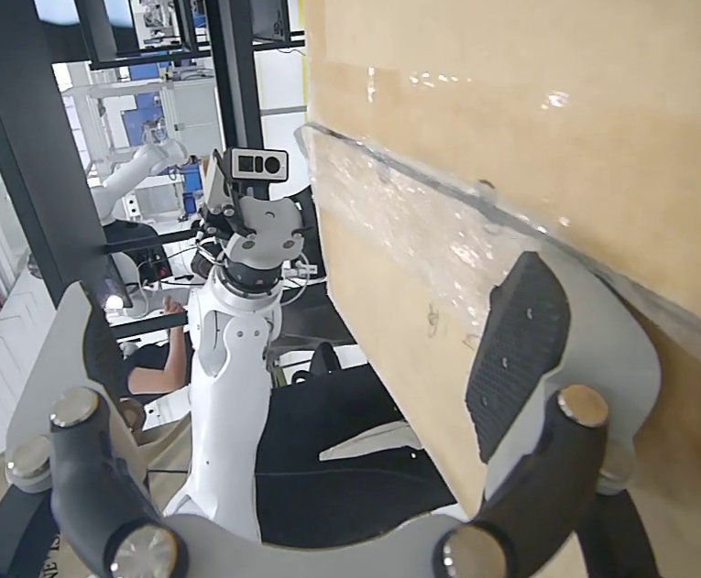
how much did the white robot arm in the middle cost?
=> can't tell from the photo
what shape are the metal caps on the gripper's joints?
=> they're round, like discs.
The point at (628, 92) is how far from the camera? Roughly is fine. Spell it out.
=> eighty-three millimetres
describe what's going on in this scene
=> a gripper with dark textured finger pads is open in the foreground, with a big tan surface covered in shiny clear tape on the right. a white robot arm reaches up through the middle, and another white arm is off to the left. behind them there's a cluttered workspace with shelves, some blue items and part of a person's arm.
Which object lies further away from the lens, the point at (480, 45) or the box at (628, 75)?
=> the point at (480, 45)
